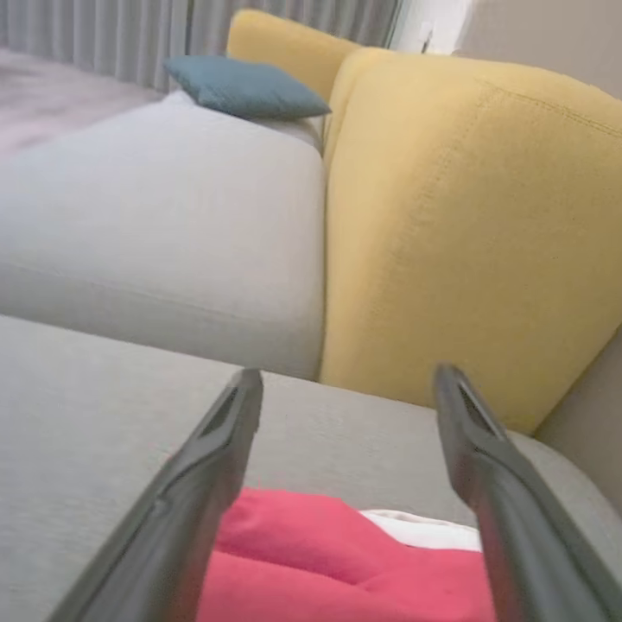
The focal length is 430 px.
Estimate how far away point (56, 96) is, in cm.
226.7
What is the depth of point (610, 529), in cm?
38.3
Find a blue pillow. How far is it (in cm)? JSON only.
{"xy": [247, 89], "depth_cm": 140.6}
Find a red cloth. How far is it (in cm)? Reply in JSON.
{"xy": [282, 551], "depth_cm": 18.6}
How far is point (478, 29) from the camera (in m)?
1.301
